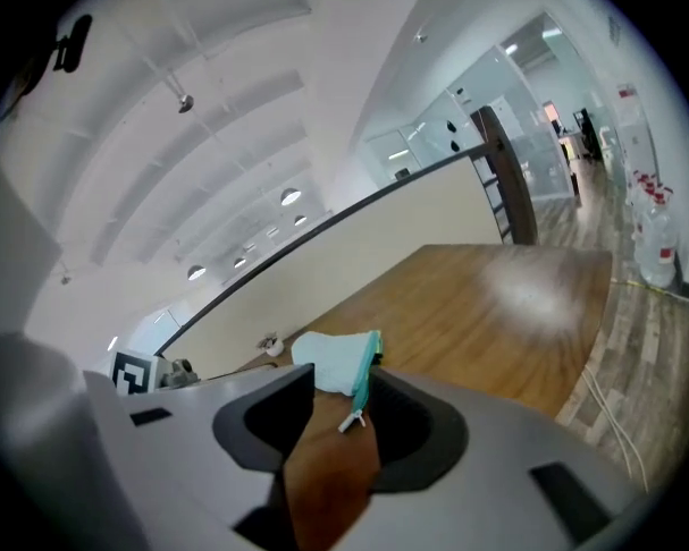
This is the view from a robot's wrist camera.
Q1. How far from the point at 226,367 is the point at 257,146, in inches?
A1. Roughly 157.3 inches

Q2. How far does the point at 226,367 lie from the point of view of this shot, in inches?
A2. Roughly 23.0 inches

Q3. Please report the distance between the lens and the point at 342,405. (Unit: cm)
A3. Roughly 23.2 centimetres

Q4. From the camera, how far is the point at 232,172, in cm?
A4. Roughly 299.6 centimetres

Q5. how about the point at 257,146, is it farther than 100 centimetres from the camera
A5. Yes

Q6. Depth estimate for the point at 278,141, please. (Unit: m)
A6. Roughly 3.044 metres

